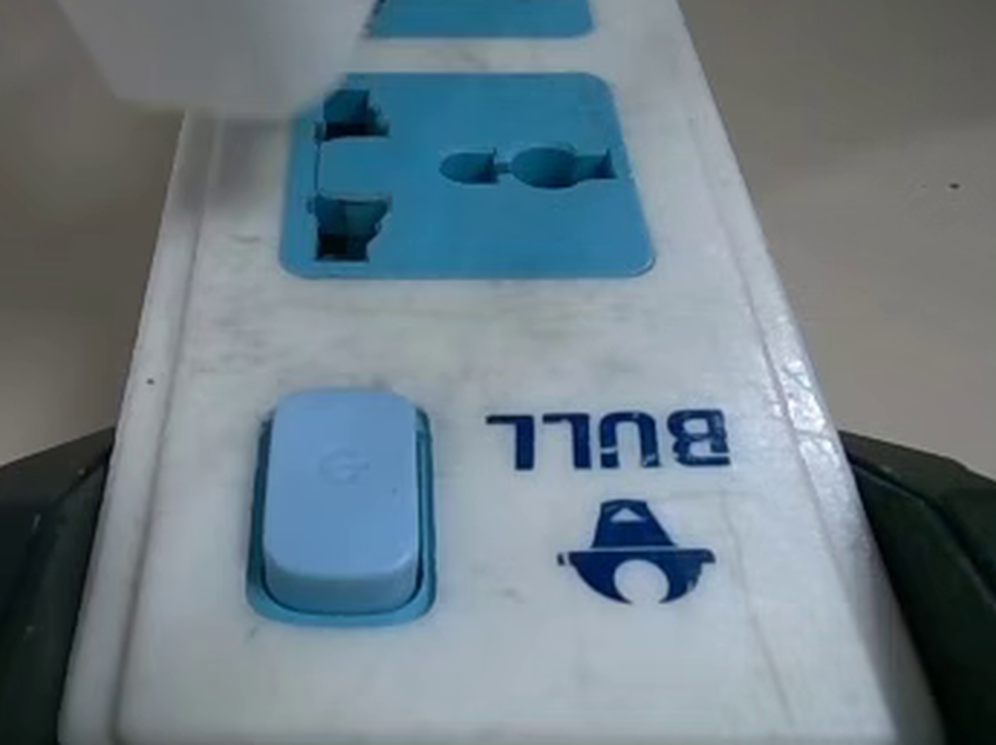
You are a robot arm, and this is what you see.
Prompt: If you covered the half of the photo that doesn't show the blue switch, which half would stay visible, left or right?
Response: left

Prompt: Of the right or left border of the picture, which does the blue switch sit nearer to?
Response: left

